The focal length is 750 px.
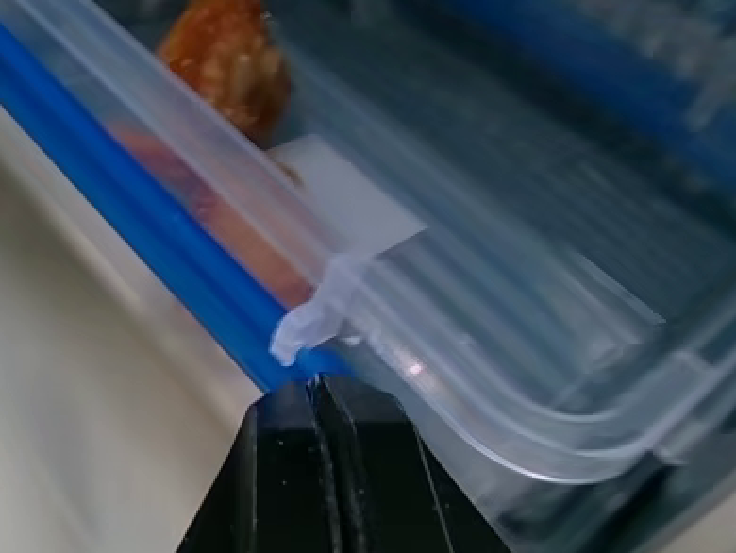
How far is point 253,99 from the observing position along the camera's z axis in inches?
8.74

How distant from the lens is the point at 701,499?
123 mm

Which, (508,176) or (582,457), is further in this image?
(508,176)

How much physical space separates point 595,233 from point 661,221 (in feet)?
0.096

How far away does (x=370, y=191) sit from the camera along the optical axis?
0.773 feet

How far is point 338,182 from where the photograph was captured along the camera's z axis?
0.233 m

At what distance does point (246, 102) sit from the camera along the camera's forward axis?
219mm

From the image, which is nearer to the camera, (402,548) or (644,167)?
(402,548)

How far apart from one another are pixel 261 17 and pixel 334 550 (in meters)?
0.198

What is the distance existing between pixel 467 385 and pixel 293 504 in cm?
4.8

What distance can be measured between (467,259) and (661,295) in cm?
6.2

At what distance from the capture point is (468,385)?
0.356ft

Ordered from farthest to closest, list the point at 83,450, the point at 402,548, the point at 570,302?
the point at 570,302 > the point at 83,450 > the point at 402,548

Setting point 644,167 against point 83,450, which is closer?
point 83,450

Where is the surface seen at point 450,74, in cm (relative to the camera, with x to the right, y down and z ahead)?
(3.0, -7.6, 29.6)

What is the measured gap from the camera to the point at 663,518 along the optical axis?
0.418 feet

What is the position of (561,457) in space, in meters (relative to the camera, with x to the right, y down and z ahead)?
(0.027, 0.026, 0.107)

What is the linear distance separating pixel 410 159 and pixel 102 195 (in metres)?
0.136

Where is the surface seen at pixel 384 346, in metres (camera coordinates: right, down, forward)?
(0.002, 0.010, 0.112)

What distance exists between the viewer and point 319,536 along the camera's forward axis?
0.206 feet

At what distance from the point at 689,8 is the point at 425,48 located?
92mm

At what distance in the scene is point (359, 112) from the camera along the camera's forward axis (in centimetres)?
26.4

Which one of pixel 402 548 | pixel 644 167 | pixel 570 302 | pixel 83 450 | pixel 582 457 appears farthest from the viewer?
pixel 644 167
